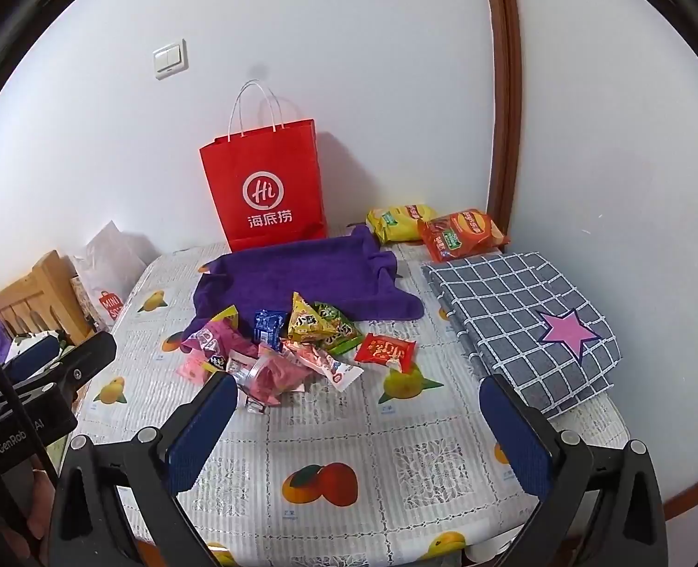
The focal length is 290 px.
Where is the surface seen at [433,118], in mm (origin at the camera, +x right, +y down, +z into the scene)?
(198, -400, 582)

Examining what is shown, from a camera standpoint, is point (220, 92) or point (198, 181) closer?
point (220, 92)

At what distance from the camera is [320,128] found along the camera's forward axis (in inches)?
22.77

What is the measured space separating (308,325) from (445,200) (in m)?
0.551

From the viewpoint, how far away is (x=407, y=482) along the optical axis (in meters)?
0.244

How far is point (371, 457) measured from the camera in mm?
272

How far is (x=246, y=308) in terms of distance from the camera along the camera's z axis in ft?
1.571

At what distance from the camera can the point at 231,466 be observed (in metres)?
0.265

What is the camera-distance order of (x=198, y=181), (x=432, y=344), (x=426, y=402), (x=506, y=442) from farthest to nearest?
(x=198, y=181)
(x=432, y=344)
(x=426, y=402)
(x=506, y=442)

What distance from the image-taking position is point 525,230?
635 mm

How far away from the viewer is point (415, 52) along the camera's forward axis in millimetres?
478

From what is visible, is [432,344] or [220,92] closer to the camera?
[432,344]

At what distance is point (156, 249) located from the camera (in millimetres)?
692

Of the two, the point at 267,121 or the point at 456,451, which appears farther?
the point at 267,121

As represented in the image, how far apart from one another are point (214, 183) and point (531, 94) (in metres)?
0.742

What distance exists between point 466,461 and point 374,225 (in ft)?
1.659

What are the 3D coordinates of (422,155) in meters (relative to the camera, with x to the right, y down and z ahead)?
(0.180, -0.319, 0.638)

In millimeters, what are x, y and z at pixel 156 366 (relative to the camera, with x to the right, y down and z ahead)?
(-327, 137, 386)

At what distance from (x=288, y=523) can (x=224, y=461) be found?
0.358 feet

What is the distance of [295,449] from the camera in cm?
28.3

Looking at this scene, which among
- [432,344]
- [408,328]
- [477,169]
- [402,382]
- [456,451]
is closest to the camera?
[456,451]

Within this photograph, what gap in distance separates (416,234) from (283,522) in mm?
581

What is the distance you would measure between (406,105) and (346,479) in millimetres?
707
